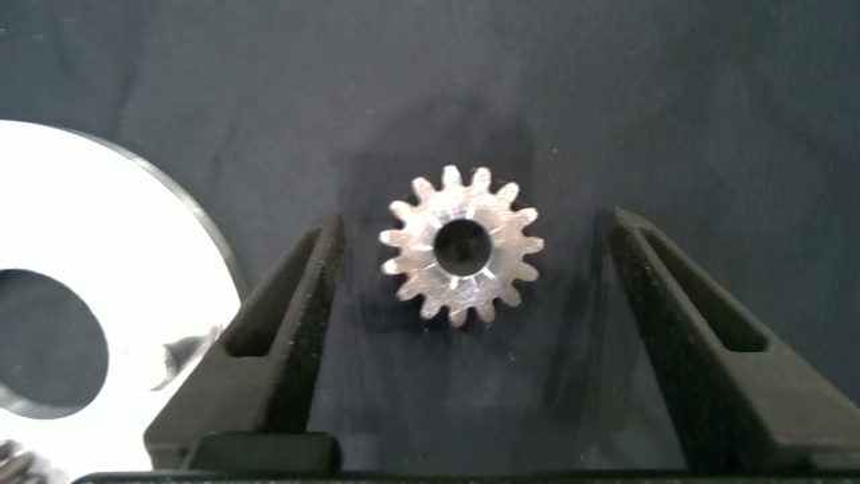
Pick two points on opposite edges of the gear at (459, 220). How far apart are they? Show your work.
True size ~ 4.0 cm
Endpoints: (455, 166), (467, 311)
Size in pixels = sqrt((467 - 455)**2 + (311 - 166)**2) = 145 px
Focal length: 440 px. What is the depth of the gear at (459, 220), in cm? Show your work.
Distance = focal length * true size / size in pixels = 440 * 4.0 / 145 = 12.1 cm
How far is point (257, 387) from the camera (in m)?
0.071
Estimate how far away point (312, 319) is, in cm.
9.3
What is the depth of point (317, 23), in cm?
12.9
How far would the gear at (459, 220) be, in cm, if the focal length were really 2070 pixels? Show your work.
Distance = focal length * true size / size in pixels = 2070 * 4.0 / 145 = 57.1 cm
